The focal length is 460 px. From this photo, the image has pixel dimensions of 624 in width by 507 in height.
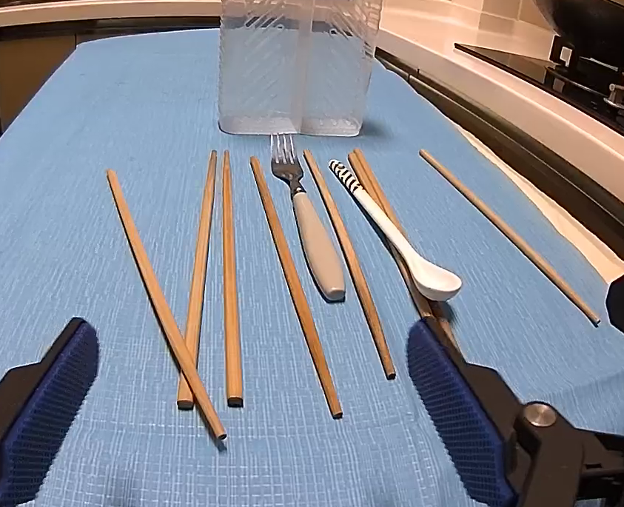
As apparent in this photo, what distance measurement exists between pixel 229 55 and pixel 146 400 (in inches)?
12.02

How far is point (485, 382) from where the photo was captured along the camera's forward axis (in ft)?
0.291

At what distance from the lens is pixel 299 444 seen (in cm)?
17.2

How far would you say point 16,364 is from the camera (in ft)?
0.564

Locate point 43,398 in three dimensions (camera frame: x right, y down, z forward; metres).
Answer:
(-0.052, 0.031, 0.076)

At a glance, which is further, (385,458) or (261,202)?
(261,202)

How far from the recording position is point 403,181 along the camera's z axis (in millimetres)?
372

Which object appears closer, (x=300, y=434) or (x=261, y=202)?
(x=300, y=434)

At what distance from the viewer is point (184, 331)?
0.210m

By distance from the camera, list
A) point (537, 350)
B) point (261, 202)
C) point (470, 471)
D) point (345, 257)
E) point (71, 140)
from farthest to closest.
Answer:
1. point (71, 140)
2. point (261, 202)
3. point (345, 257)
4. point (537, 350)
5. point (470, 471)

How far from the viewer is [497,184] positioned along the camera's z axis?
39.5 centimetres

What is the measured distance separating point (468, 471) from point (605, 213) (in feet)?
1.395

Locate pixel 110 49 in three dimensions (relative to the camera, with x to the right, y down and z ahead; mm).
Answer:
(-324, -328, 634)

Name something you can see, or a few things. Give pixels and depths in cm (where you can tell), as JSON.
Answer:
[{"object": "grey-handled fork", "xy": [314, 237], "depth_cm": 27.2}, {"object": "white spoon", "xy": [403, 237], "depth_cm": 28.4}, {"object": "clear two-compartment holder", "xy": [299, 59]}, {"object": "blue cloth", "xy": [106, 496], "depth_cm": 13.7}]

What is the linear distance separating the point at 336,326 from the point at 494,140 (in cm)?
41.8

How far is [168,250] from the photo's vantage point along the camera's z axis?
0.846 ft

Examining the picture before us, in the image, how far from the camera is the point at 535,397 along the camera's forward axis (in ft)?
0.661

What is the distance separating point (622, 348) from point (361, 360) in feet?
0.566
